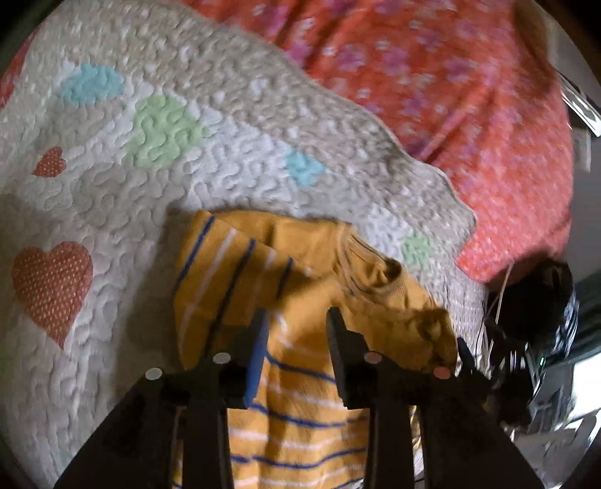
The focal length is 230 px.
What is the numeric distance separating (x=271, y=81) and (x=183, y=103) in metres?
0.096

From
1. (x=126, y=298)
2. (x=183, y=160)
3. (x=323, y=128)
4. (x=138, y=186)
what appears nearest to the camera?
(x=126, y=298)

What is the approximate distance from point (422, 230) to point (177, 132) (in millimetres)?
389

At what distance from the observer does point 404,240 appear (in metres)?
0.362

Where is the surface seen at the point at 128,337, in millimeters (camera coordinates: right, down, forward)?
(-135, 66, 138)

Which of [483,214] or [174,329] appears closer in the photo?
[174,329]

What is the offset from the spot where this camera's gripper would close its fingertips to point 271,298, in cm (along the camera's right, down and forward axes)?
(-2.3, 0.4, 6.4)

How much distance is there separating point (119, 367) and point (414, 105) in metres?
0.395

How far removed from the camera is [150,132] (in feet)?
0.598

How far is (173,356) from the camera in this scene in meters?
0.151

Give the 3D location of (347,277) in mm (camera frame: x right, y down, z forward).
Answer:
(58, 28, 270)

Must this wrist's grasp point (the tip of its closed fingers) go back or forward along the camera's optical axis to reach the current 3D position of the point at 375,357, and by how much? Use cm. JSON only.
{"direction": "back", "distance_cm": 5.3}

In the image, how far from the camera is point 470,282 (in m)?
0.554

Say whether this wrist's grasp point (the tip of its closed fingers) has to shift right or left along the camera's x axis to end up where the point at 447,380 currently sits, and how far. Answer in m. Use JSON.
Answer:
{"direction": "right", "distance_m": 0.053}

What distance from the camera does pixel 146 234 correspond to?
0.584 ft

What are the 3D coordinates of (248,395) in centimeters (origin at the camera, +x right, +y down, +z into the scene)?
(-1.8, 5.0, 7.0)

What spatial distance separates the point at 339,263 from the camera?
0.265m

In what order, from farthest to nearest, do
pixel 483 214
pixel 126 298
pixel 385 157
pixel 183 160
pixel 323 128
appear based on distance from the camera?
pixel 483 214 > pixel 385 157 > pixel 323 128 > pixel 183 160 > pixel 126 298

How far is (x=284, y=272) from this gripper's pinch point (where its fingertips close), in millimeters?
83

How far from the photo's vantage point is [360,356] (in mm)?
81

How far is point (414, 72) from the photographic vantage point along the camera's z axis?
0.179m

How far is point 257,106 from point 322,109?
0.072 meters

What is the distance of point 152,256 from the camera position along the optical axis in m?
0.176

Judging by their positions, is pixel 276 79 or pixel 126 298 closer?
pixel 126 298

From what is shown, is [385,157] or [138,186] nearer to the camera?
[138,186]

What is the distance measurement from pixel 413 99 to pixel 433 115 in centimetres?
3.5

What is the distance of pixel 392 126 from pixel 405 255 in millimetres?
214
